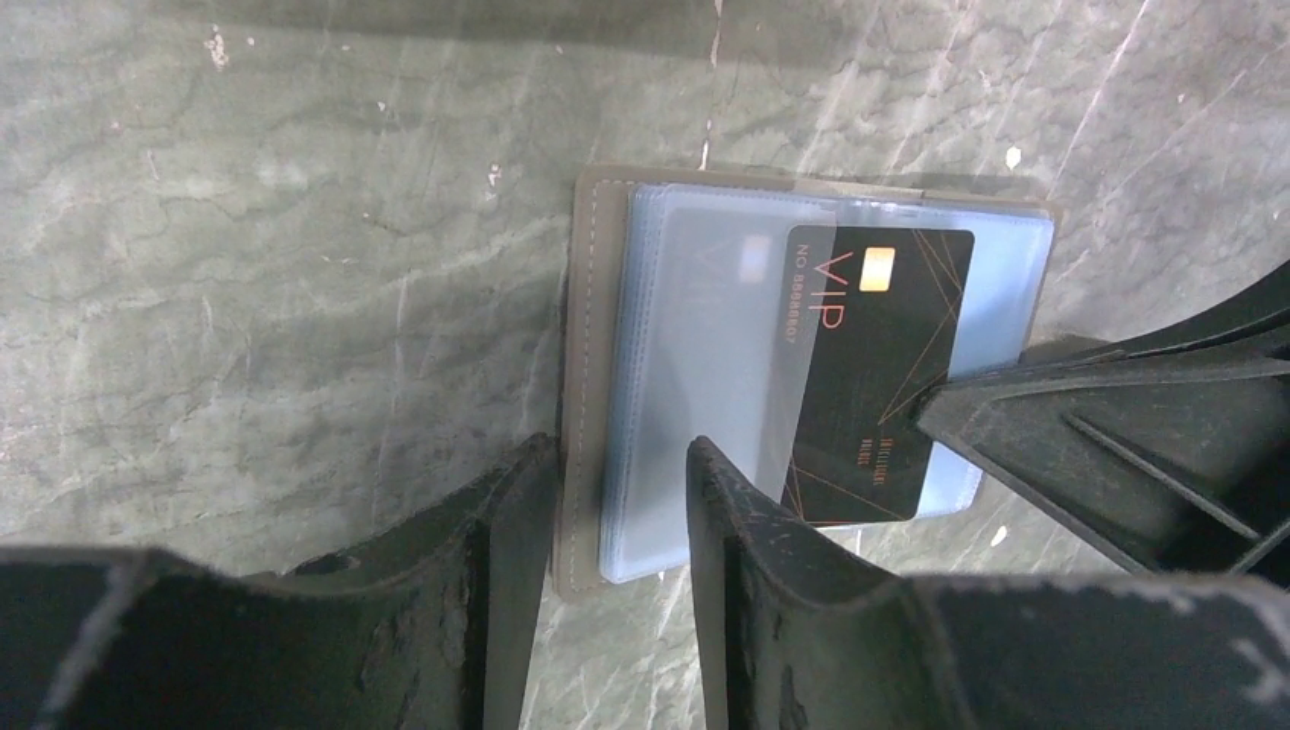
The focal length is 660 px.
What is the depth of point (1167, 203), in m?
0.261
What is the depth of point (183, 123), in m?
0.101
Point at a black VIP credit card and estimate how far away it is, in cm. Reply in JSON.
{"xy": [875, 280], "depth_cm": 16.7}
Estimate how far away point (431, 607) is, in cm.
6.7
